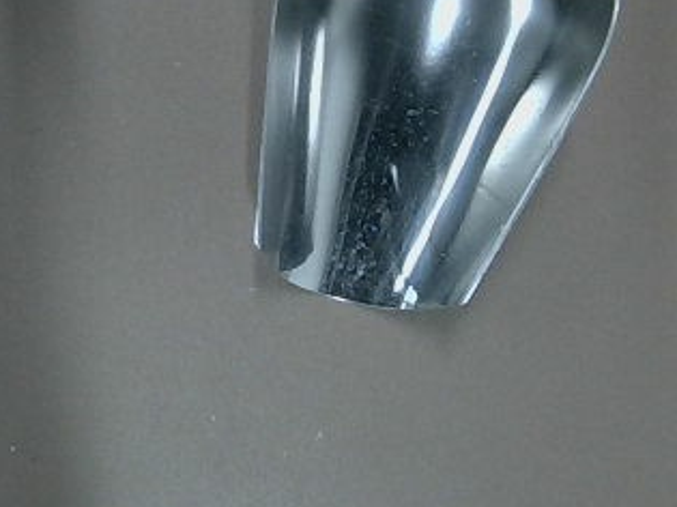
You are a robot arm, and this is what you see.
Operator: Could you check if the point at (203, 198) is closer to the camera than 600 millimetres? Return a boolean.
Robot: True
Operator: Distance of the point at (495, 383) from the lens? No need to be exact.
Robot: 341 millimetres
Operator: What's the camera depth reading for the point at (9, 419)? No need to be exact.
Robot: 319 millimetres
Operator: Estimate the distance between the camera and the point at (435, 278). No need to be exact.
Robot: 319 millimetres
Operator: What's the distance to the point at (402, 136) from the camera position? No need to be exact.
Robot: 304 millimetres
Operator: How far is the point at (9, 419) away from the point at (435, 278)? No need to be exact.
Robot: 145 millimetres
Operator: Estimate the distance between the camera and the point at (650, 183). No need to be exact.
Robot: 340 millimetres
